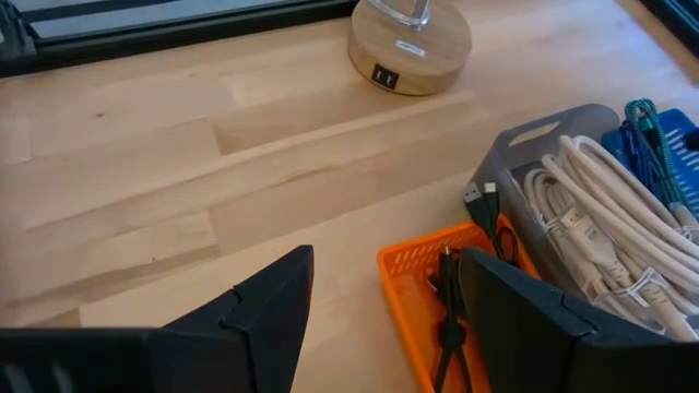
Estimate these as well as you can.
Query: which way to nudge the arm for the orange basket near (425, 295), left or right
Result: right
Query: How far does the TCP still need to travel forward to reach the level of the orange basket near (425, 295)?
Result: around 157 mm
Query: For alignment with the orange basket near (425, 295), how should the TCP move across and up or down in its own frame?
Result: 50 mm to the right, 122 mm down
